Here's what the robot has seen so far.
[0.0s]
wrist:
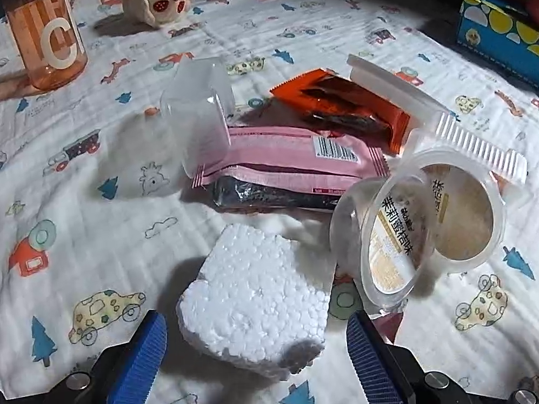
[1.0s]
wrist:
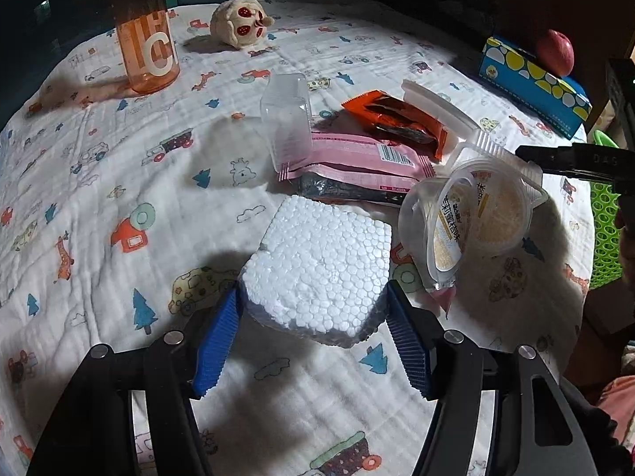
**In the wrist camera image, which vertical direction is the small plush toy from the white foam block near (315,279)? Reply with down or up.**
Up.

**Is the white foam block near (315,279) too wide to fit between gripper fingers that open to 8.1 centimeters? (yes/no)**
No.

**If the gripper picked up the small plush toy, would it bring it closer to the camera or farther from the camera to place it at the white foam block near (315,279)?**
Closer.

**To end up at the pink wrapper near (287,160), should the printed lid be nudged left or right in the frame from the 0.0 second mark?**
Left.

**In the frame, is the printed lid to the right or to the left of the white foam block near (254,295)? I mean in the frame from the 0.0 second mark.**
Right.

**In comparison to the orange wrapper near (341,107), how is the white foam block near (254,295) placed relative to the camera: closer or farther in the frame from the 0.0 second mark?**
Closer.

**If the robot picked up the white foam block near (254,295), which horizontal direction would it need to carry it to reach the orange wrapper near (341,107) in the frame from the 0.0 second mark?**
Right.

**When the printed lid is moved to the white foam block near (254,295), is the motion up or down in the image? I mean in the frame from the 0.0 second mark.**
Down.

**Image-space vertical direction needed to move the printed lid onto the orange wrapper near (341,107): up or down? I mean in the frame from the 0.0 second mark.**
Up.

